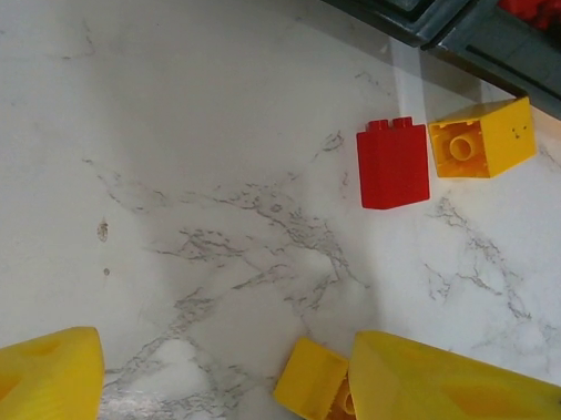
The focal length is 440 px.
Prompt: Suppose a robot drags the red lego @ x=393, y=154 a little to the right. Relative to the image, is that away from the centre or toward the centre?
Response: Away from the centre.

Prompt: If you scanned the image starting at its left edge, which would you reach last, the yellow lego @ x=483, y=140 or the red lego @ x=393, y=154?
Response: The yellow lego.

